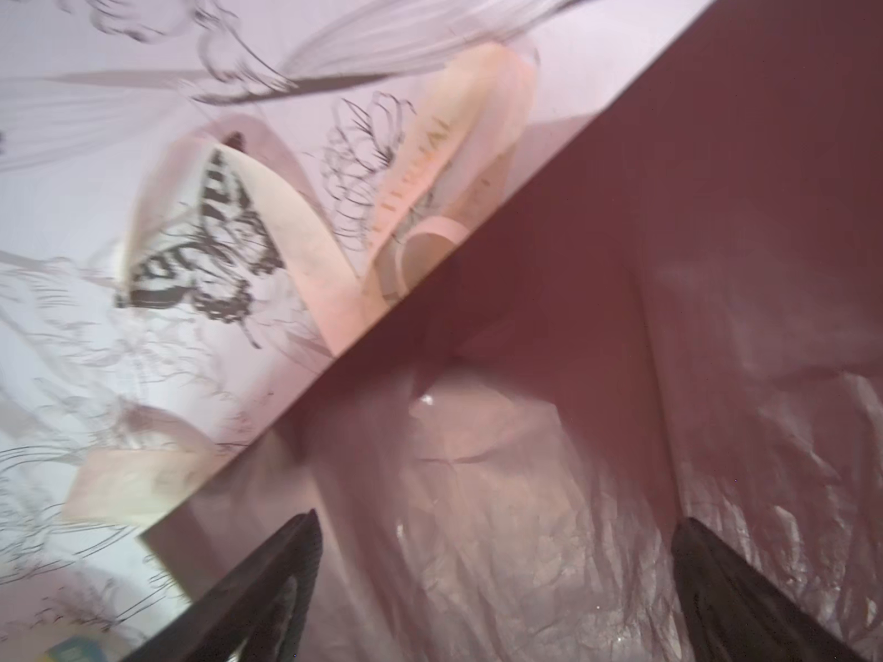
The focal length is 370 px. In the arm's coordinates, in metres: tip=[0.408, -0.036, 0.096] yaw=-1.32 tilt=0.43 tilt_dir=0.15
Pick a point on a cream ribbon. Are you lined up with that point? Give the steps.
Cream ribbon: pixel (421, 168)
Going straight down, the gripper lands at: (481, 431)
Error right in the picture ~ -0.027 m
Error up in the picture ~ 0.115 m
Picture right, in the arm's axes = (cos(yaw), sin(yaw)) = (cos(-1.32), sin(-1.32)) = (0.248, -0.969)
Picture up, in the arm's axes = (-sin(yaw), cos(yaw)) = (0.969, 0.248)
Move = error right * picture right + error up * picture up = -0.027 * (0.248, -0.969) + 0.115 * (0.969, 0.248) = (0.105, 0.055) m
New position = tip + move = (0.408, -0.036) + (0.105, 0.055) = (0.513, 0.019) m
Distance to move = sqrt(0.105**2 + 0.055**2) = 0.119 m
Lined up (within 0.02 m)? 0.119 >= 0.02, so no
